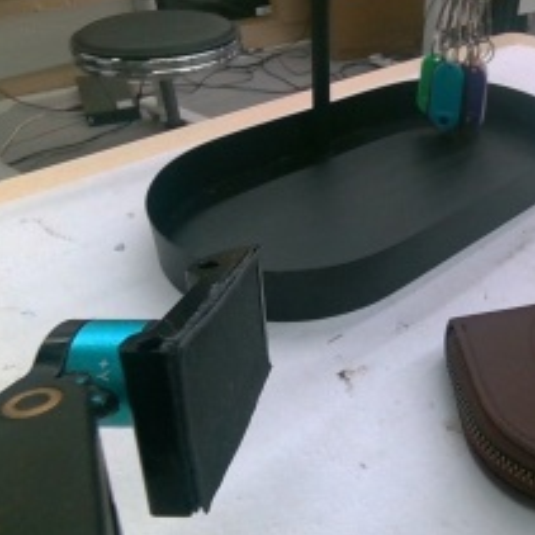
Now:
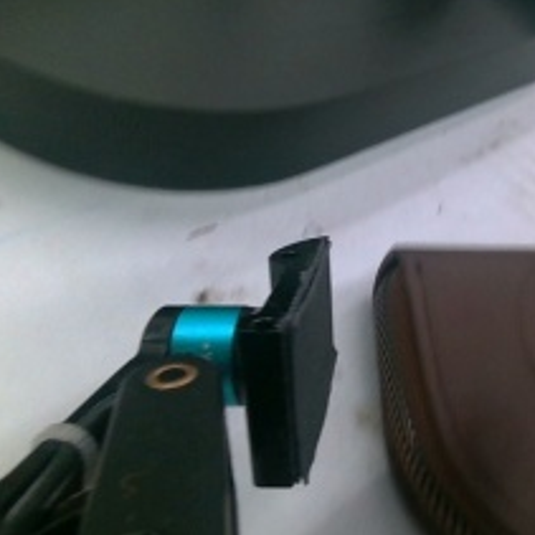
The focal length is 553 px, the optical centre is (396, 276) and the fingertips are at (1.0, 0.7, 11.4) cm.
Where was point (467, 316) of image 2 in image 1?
[499, 350]
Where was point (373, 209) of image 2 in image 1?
[439, 305]
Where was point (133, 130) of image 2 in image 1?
[287, 287]
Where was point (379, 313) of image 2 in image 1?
[449, 364]
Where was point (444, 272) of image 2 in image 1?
[480, 327]
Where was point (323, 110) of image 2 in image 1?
[393, 251]
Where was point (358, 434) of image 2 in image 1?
[448, 437]
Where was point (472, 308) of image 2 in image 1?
[502, 345]
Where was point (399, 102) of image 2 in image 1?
[443, 235]
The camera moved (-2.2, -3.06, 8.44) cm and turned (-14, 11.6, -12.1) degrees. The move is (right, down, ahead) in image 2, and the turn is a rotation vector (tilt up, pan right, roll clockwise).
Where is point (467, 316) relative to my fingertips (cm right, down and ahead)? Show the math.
Same point in image 1: (499, 350)
Lens distortion: small
With the camera's turn undone = (499, 350) rotated by (14, -11.6, 12.1) degrees = (383, 222)
Parallax in y = 222 - 316 = -94 px
Pixels from centre = 222 - 276 = -54 px
Depth = (focal length · move down - pixels from centre · move ahead) / parallax = (553 · (-3.06) - (-54) · 8.44) / (-94) = (-1692.18 - (-455.76)) / (-94) = -1236.42 / (-94) = 13.2 cm
Right of the camera = (x - centre x) · depth / focal length = (467 - 396) · 13.2 / 553 = 1.7 cm
Down from the camera = (y - centre y) · depth / focal length = (316 - 276) · 13.2 / 553 = 1.0 cm
From the fingertips = (right, down, depth) - fingertips = (1.7, 1.0, 13.2) - (1.0, 0.7, 11.4) = (0.7, 0.3, 1.8) cm
If I closed now, would that point be between the fingertips? no
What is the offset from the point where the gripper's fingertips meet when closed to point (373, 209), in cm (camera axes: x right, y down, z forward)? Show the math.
Same point in image 1: (439, 305)
Lens distortion: small
With the camera's turn undone = (439, 305) rotated by (14, -11.6, 12.1) degrees = (334, 165)
Parallax in y = 165 - 209 = -44 px
Pixels from centre = 165 - 276 = -111 px
Depth = (focal length · move down - pixels from centre · move ahead) / parallax = (553 · (-3.06) - (-111) · 8.44) / (-44) = (-1692.18 - (-936.84)) / (-44) = -755.34 / (-44) = 17.2 cm
Right of the camera = (x - centre x) · depth / focal length = (373 - 396) · 17.2 / 553 = -0.7 cm
Down from the camera = (y - centre y) · depth / focal length = (209 - 276) · 17.2 / 553 = -2.1 cm
From the fingertips = (right, down, depth) - fingertips = (-0.7, -2.1, 17.2) - (1.0, 0.7, 11.4) = (-1.7, -2.8, 5.8) cm
If I closed now, would that point be between the fingertips? no
